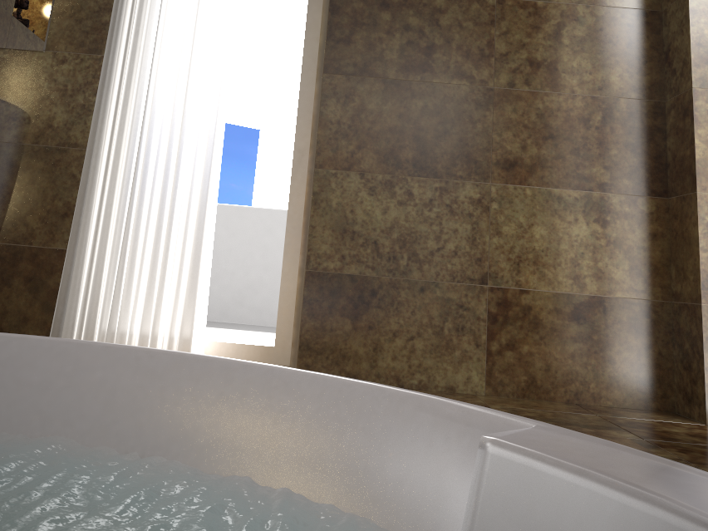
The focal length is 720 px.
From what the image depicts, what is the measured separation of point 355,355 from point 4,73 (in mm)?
1631

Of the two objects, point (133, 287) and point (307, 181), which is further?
point (307, 181)

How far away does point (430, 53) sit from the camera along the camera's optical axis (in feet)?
8.53

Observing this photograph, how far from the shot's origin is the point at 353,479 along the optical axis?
0.96m

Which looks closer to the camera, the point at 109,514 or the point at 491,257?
the point at 109,514

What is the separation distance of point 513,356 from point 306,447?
1687 mm

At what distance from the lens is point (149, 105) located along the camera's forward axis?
2.55 meters

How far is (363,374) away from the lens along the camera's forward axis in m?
2.58

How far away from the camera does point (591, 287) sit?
2609mm

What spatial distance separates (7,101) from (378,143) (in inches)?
54.0

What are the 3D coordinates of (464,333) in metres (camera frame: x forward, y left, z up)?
(2.59, -0.37, -0.22)

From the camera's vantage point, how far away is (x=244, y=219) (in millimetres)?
5131

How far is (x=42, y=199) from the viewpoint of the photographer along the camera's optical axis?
8.33 ft

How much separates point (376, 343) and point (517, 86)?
1.05 m

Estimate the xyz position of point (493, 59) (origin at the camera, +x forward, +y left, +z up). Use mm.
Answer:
(2608, -524, 756)

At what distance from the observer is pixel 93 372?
1.18m

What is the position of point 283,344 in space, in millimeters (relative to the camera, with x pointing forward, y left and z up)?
(2668, 250, -269)

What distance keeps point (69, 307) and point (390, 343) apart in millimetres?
1090

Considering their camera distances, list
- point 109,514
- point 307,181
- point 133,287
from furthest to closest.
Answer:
1. point 307,181
2. point 133,287
3. point 109,514

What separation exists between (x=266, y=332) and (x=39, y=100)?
236 centimetres

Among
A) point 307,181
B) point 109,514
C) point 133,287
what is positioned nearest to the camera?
point 109,514

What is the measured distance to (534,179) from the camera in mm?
2608
